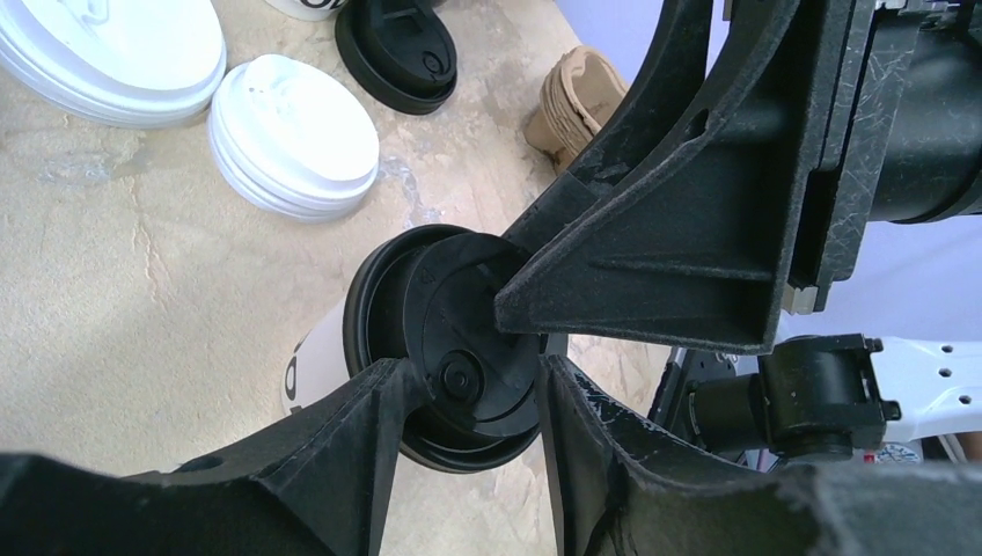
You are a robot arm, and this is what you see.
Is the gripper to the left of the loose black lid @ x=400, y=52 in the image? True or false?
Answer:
false
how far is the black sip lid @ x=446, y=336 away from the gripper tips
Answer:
It's 1.5 cm.
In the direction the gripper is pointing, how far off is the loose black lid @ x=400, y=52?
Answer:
The loose black lid @ x=400, y=52 is 24.5 cm ahead.
